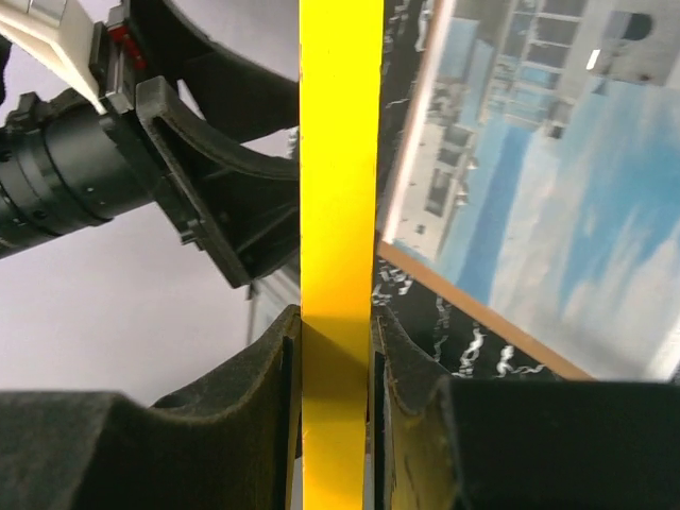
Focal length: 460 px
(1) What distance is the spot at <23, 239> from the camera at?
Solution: 8.9 inches
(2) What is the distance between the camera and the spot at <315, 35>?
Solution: 4.3 inches
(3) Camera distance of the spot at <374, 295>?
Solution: 21.9 inches
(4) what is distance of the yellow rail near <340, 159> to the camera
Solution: 4.6 inches
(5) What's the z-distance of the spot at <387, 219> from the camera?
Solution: 20.3 inches
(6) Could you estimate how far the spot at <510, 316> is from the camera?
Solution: 15.9 inches
